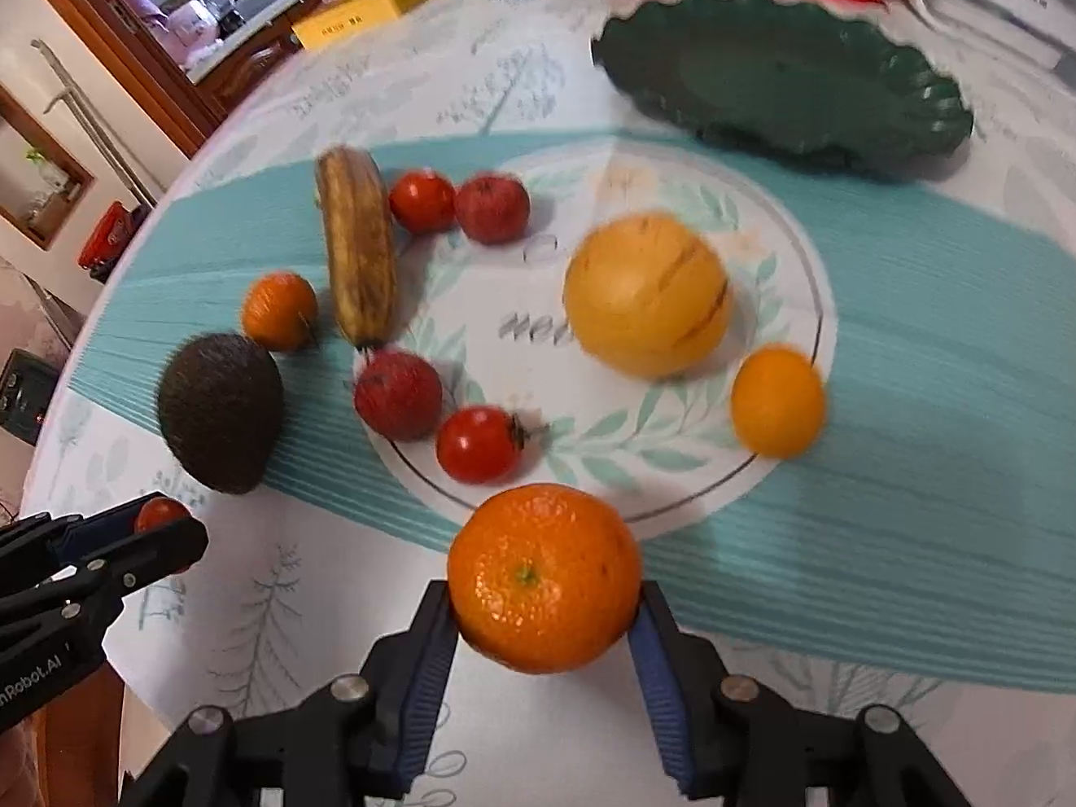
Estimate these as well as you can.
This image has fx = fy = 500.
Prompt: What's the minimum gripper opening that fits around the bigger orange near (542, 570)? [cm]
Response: ~4.2 centimetres

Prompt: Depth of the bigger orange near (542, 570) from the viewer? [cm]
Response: ~9.9 centimetres

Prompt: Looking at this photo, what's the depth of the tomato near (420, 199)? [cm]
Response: ~20.3 centimetres

